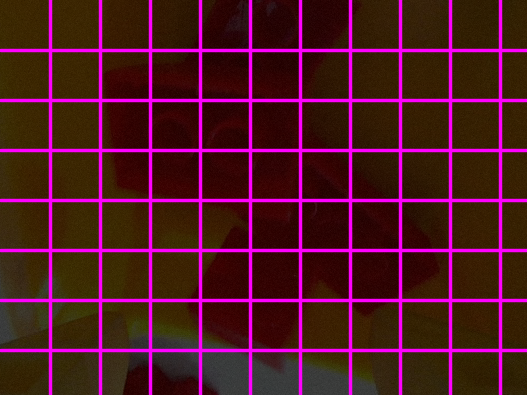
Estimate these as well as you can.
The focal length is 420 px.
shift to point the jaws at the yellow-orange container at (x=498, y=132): Right by 0.07 m, then up by 0.03 m.
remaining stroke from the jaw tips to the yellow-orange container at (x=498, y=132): 0.04 m.
